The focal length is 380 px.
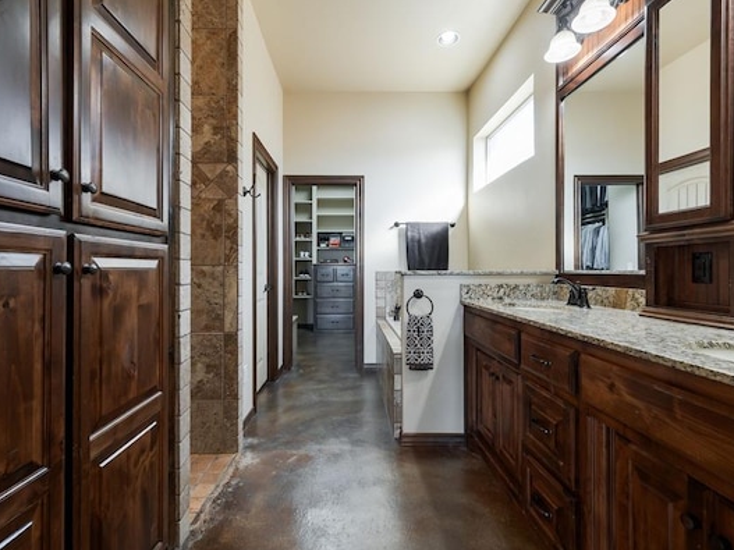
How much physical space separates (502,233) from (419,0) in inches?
75.5

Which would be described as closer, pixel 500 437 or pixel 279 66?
pixel 500 437

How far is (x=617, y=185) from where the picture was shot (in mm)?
1961

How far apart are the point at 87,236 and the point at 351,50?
3158 mm

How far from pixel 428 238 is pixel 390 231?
1.36ft

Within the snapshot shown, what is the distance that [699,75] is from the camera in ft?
4.62

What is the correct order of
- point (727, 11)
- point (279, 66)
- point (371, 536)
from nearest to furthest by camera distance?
point (727, 11) → point (371, 536) → point (279, 66)

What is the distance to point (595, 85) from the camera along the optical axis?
2.13 m

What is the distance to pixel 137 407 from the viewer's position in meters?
1.17

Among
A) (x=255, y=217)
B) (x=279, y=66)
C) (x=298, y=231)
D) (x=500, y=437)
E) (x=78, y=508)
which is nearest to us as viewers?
(x=78, y=508)

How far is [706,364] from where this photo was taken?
0.84 meters

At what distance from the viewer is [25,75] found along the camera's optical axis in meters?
0.73

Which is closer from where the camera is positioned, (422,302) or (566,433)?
(566,433)

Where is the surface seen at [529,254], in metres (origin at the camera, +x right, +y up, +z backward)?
(1.21, 0.16, -2.89)

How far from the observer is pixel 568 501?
1.37m

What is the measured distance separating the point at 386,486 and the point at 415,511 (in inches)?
9.2

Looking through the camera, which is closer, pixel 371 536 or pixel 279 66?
pixel 371 536

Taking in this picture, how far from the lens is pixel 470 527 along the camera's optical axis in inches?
67.4

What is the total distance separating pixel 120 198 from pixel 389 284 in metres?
3.26

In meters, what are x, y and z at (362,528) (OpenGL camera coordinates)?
(-0.02, -1.11, -1.68)

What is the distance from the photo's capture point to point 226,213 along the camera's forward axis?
2271 mm

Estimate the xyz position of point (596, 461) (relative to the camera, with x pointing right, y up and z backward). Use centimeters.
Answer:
(72, -58, -123)

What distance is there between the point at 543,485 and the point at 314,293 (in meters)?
5.66
